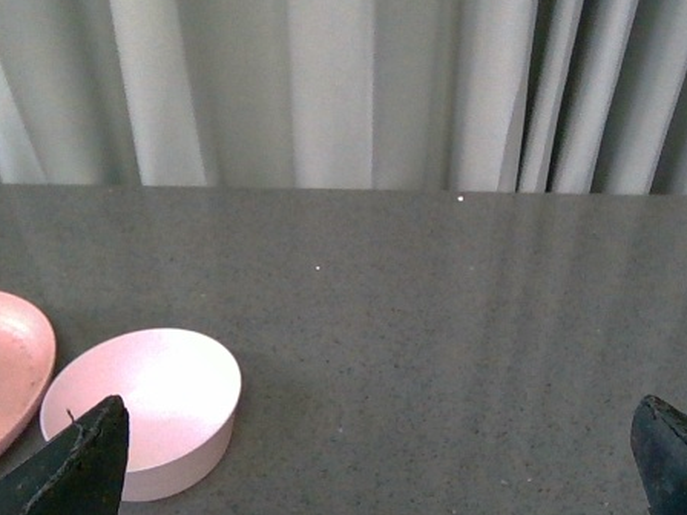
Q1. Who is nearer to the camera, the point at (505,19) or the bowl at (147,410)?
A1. The bowl at (147,410) is closer to the camera.

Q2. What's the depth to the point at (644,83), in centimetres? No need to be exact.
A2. I'd say 64 cm.

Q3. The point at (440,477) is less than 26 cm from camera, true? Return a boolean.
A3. False

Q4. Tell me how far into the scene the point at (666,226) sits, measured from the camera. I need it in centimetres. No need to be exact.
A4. 67 cm or so.

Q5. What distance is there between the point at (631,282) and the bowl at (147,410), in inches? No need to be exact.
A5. 17 in or so.

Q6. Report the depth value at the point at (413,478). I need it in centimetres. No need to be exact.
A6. Close to 37 cm.

